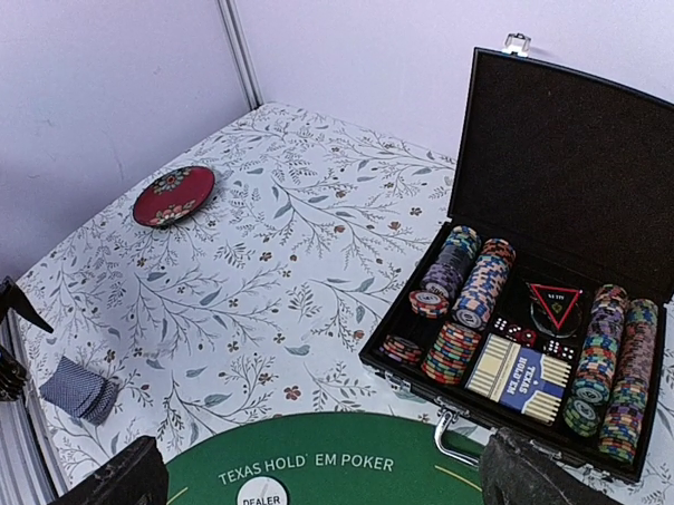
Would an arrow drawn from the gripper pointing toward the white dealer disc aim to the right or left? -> left
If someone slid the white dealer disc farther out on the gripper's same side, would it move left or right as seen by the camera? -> left
